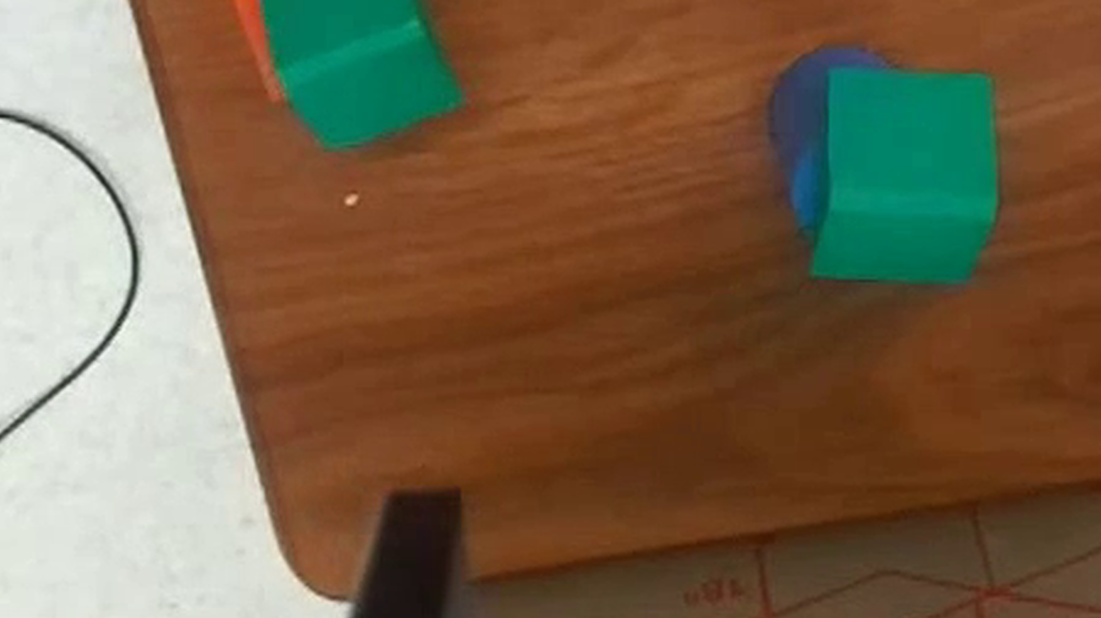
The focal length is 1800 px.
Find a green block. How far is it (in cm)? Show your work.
Pixel: (369, 82)
Endpoints: (275, 68), (423, 9)
Size in the image = √((423 - 275)² + (68 - 9)²) = 159 px
True size ≈ 3.1 cm
Depth = focal length · true size / size in the image = 1800 · 3.1 / 159 = 35.1 cm
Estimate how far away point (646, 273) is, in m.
0.42
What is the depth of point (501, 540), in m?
0.45
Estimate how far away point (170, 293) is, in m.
1.24
